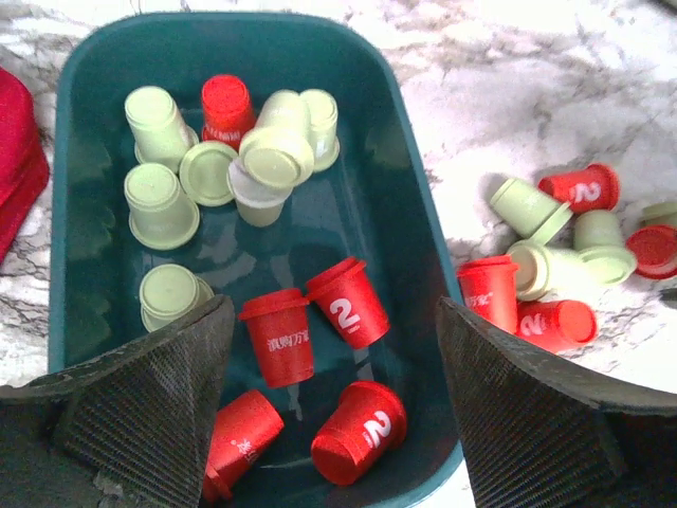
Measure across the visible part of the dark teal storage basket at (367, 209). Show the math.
Real size ≈ 16.3 cm
Edges: (52, 260), (449, 260)
Apparent size = 449 - 52 = 397 px
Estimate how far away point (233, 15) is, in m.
0.22
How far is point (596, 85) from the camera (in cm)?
34.5
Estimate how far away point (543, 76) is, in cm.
33.7
